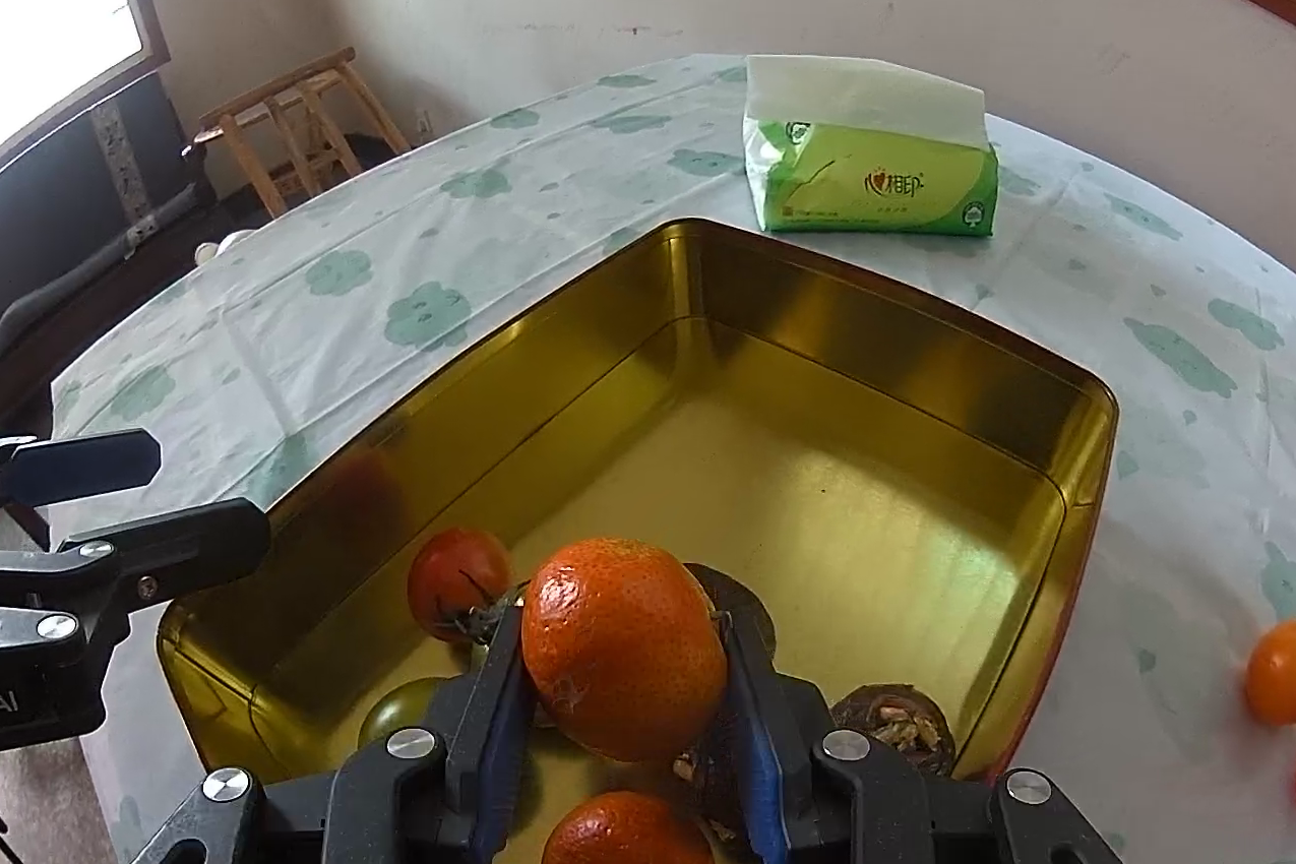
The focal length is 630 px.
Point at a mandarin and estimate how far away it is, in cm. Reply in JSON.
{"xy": [619, 638], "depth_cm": 9.1}
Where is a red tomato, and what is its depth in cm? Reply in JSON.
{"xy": [460, 570], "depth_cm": 16.2}
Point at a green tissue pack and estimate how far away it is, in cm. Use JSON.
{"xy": [851, 143], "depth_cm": 27.0}
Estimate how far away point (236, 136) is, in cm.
100.4
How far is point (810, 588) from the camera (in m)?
0.176
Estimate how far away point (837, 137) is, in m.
0.270
